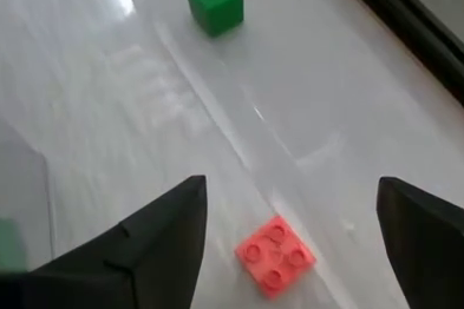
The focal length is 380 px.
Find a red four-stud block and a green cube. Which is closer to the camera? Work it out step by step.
Red four-stud block: pixel (275, 255), depth: about 20.7 cm
Green cube: pixel (215, 0), depth: about 26.8 cm
Depths: 20.7 < 26.8
Answer: red four-stud block
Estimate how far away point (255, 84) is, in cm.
27.1
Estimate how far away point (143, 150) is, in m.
0.25
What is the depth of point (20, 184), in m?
0.24
